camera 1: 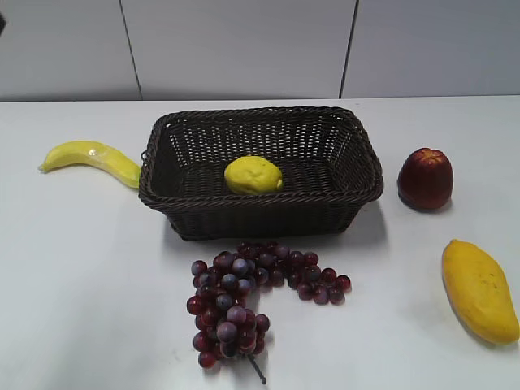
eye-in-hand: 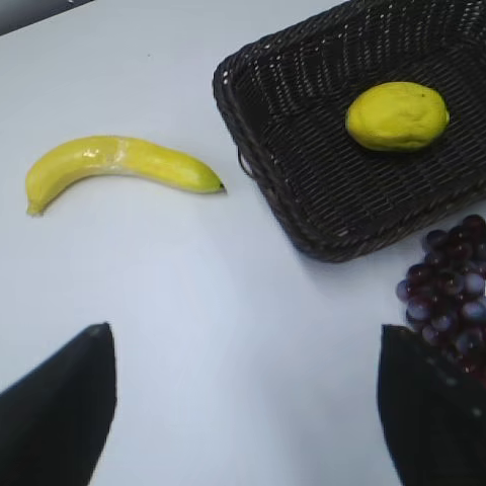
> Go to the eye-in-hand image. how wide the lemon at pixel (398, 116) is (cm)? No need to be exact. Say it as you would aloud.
six centimetres
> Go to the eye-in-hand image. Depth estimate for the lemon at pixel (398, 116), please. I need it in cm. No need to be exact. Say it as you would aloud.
forty-three centimetres
